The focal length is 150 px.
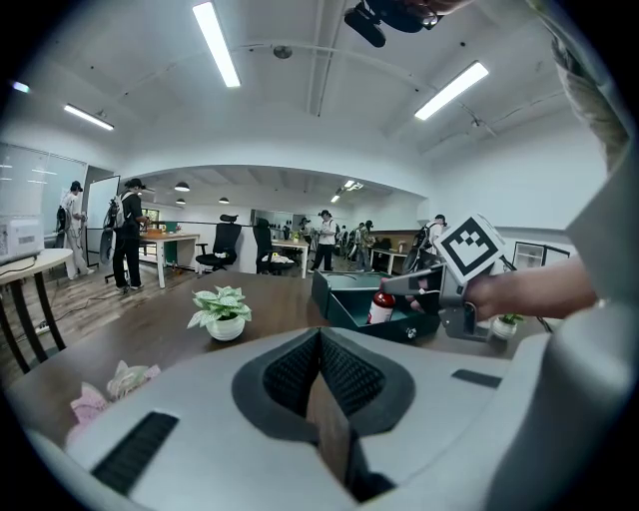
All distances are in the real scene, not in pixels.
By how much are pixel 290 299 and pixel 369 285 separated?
0.228 metres

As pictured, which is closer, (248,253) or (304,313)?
(304,313)

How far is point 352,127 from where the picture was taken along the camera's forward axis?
8.213 feet

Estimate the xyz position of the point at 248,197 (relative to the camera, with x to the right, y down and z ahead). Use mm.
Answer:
(-2419, -1967, 4706)

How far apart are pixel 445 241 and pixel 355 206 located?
556.5 cm

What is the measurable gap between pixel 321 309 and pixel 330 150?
3096 mm

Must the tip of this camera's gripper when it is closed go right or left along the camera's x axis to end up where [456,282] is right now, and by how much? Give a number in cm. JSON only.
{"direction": "right", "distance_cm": 15.8}

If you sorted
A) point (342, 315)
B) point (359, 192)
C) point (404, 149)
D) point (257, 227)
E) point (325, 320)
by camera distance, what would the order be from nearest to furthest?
point (342, 315)
point (325, 320)
point (257, 227)
point (404, 149)
point (359, 192)

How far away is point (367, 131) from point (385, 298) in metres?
3.621

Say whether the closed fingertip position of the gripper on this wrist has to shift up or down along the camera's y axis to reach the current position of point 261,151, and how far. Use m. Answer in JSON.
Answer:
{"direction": "up", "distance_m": 2.011}

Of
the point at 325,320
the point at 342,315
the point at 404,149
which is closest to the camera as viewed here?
the point at 342,315

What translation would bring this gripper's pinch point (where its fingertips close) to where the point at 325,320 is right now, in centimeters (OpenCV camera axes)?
(0.8, 9.4, 20.7)

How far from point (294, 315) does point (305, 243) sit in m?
2.909

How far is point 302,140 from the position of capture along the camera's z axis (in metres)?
2.467

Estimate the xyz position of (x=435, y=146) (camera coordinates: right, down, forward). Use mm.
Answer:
(2407, -2234, 2231)

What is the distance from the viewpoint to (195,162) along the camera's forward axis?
2269 mm

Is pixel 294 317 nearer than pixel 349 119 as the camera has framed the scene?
Yes

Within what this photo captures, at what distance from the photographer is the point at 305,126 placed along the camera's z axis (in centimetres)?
241.2

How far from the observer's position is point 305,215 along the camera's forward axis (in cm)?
513.8

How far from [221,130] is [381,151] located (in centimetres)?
334.7

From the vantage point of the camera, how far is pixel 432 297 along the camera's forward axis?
7.92 inches

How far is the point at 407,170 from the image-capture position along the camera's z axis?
2765 millimetres

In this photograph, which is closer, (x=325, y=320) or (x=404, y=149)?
(x=325, y=320)

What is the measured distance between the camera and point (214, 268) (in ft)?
7.133

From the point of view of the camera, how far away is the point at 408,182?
2.811 metres

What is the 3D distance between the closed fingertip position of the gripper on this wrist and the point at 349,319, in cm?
13.5

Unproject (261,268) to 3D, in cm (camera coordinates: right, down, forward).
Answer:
(-91.9, 23.3, 230.6)
